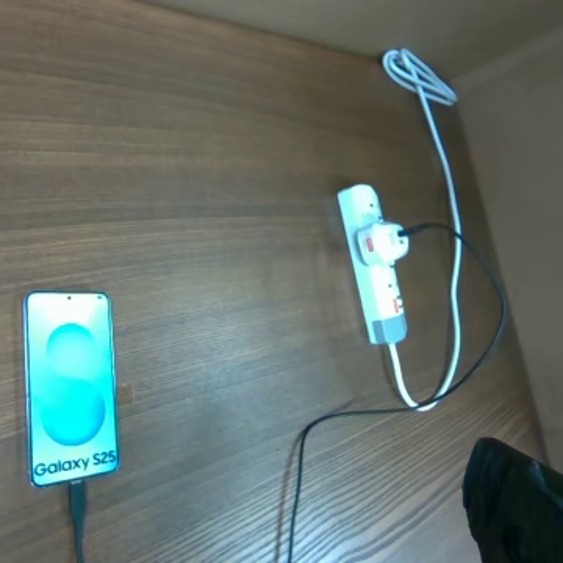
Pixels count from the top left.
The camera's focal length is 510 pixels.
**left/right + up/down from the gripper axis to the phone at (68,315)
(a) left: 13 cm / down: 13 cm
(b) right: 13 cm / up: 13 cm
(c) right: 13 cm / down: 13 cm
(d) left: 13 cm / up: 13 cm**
(a)

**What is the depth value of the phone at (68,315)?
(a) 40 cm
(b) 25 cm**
(a)

